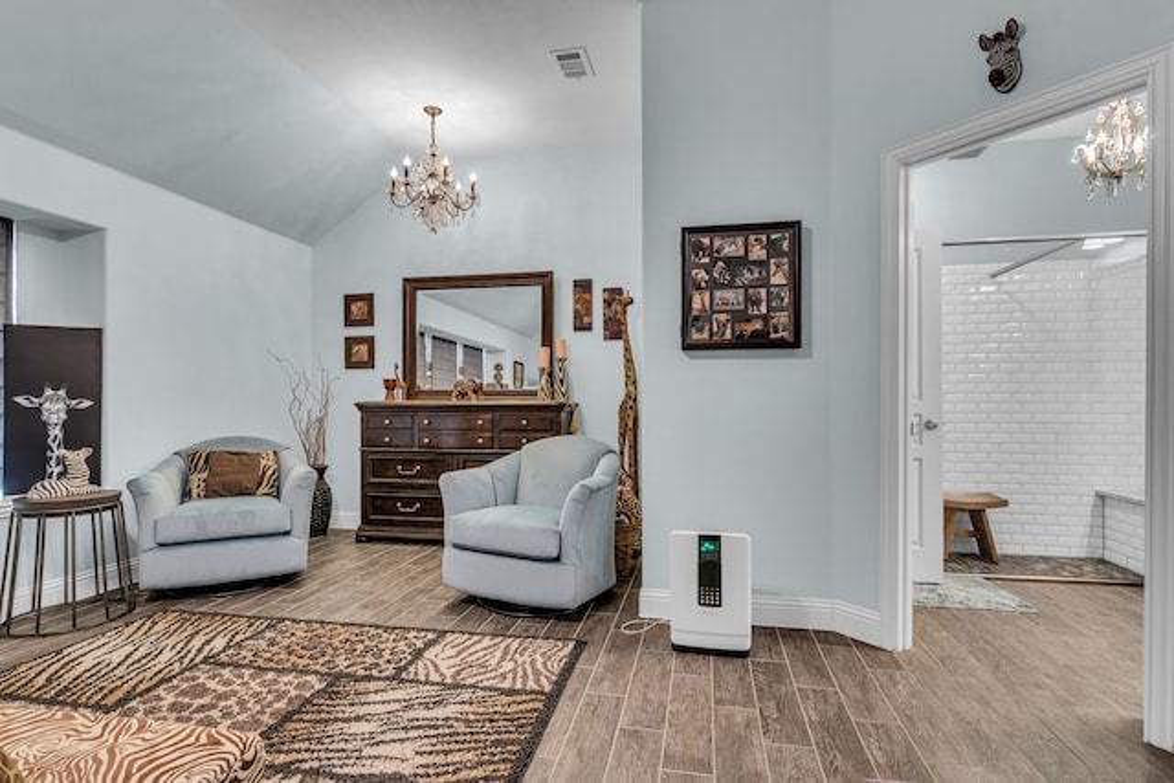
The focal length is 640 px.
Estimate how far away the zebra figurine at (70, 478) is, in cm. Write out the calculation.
Endpoints: (25, 497), (98, 487)
Actual size ≈ 37.2 cm
Size in the image = √((98 − 25)² + (497 − 487)²) = 74 px
Distance = focal length × actual size / size in the image = 640 × 37.2 / 74 = 321.7 cm
